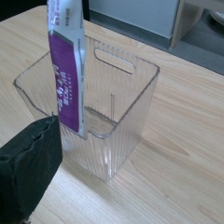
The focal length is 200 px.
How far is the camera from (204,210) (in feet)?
0.70

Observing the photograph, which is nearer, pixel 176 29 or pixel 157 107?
pixel 157 107

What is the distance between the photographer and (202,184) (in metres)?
0.23

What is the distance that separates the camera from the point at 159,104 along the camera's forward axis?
313 millimetres

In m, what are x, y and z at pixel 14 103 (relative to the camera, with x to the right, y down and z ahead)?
(-0.147, -0.013, 0.320)

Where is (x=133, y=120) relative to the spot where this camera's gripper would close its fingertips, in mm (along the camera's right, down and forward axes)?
(2, 2, 79)

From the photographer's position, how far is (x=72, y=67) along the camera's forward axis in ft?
0.71

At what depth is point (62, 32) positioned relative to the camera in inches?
7.96

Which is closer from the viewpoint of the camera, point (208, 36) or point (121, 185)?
point (121, 185)

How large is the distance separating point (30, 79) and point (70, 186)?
0.12m

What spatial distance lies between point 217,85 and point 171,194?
213mm

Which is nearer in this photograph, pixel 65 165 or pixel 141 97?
pixel 141 97

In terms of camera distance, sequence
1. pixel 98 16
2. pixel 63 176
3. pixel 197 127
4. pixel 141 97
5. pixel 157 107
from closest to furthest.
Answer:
pixel 141 97 → pixel 63 176 → pixel 197 127 → pixel 157 107 → pixel 98 16

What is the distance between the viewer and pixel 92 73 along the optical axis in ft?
0.84

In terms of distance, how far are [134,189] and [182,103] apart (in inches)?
6.21

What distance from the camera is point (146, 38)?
1.47m

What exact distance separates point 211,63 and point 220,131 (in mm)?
1188

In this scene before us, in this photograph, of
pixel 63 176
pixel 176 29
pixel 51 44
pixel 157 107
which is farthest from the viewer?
pixel 176 29

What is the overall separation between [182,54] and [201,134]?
1216 mm

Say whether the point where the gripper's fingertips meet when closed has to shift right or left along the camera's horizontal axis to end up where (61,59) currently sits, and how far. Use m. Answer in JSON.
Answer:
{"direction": "left", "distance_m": 0.069}

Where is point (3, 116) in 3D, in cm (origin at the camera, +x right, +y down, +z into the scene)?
(-15.5, 0.6, 30.4)

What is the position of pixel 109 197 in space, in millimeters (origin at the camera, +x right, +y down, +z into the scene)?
(-2, 96, 227)

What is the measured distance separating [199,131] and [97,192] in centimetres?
16.2

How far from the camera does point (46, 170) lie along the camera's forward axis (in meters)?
0.08

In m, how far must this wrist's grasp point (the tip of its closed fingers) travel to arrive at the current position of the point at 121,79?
0.13

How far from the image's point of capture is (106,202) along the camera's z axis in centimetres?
22.4

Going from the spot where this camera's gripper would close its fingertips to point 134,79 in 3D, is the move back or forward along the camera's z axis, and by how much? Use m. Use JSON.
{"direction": "forward", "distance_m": 0.106}
